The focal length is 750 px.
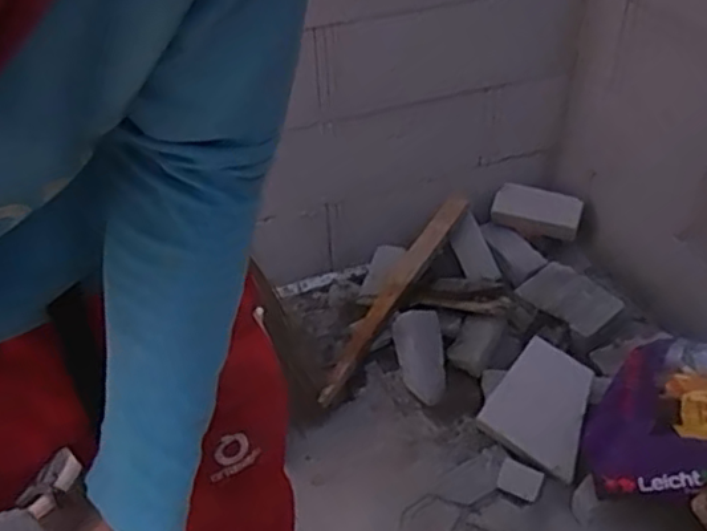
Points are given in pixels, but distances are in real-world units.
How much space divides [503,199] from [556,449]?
1.987 feet

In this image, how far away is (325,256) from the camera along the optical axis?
1.68 meters

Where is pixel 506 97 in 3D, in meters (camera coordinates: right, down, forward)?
(0.324, -0.356, 1.583)

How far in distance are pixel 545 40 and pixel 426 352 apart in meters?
0.67

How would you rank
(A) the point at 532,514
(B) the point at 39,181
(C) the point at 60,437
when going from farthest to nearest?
(A) the point at 532,514 > (C) the point at 60,437 > (B) the point at 39,181

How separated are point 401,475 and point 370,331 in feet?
0.97

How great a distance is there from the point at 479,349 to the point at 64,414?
3.332ft

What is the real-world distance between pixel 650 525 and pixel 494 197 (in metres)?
0.77

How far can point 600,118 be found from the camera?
5.019 feet

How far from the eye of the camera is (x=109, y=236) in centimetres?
44.9

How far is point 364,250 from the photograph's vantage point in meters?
1.68

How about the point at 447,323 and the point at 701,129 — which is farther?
the point at 447,323

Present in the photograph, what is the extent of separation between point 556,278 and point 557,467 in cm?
43.3

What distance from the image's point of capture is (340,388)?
142.4 cm

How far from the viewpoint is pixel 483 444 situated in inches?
53.18

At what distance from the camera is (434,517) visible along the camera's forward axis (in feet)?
4.18

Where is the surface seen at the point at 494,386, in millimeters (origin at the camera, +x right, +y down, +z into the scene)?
(264, 228, 1402)

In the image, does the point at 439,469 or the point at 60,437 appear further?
the point at 439,469

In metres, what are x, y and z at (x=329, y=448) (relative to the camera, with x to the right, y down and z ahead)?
(-0.043, 0.333, 1.373)

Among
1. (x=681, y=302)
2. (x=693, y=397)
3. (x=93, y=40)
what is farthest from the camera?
(x=681, y=302)

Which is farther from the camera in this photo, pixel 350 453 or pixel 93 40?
pixel 350 453

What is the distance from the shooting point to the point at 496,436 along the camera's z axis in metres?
1.35

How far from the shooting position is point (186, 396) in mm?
450
